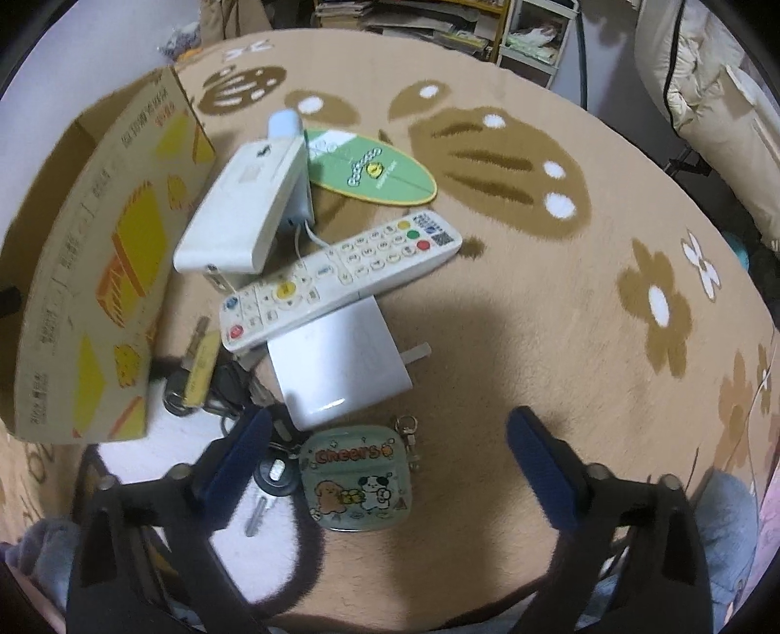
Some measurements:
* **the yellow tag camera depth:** 6 inches
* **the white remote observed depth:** 6 inches
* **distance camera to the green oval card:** 8 inches
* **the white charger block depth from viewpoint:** 6 inches
